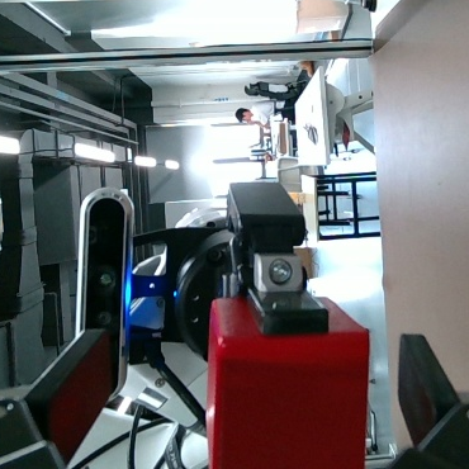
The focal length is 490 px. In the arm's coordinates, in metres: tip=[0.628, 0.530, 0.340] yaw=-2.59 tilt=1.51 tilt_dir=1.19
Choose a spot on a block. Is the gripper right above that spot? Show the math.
Block: at (288, 407)
Where the gripper would land: (258, 345)
Offset right in the picture ≈ 0.022 m
Offset up in the picture ≈ 0.001 m
Picture right, in the arm's axes = (cos(yaw), sin(yaw)) = (cos(-2.59), sin(-2.59)) = (-0.852, -0.524)
Picture up, in the arm's axes = (-sin(yaw), cos(yaw)) = (0.524, -0.852)
Move = offset right × picture right + offset up × picture up = 0.022 × (-0.852, -0.524) + 0.001 × (0.524, -0.852) = (-0.018, -0.012) m
New position = tip + move = (0.628, 0.530) + (-0.018, -0.012) = (0.610, 0.518) m
Length of the move = √((-0.018)² + (-0.012)²) = 0.022 m
Lined up (within 0.02 m)? 0.022 ≥ 0.02, so no
